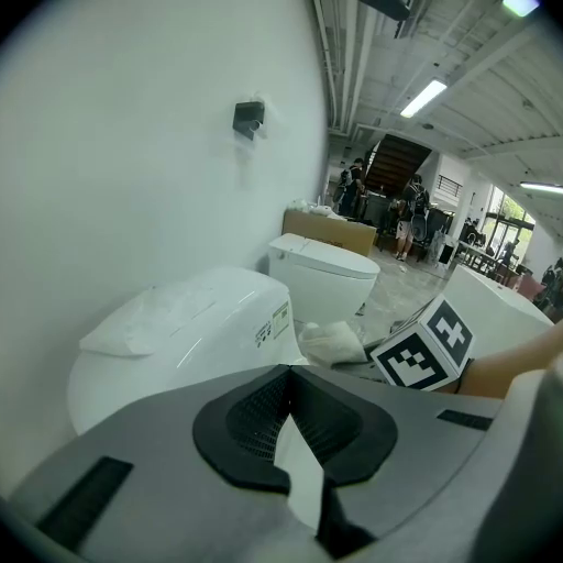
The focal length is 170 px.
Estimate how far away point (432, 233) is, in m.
3.330
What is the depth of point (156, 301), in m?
0.167
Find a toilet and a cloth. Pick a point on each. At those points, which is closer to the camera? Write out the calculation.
Toilet: pixel (190, 341), depth ≈ 14.8 cm
Cloth: pixel (335, 341), depth ≈ 24.5 cm
Depths: 14.8 < 24.5
Answer: toilet
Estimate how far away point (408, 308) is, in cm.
151.9
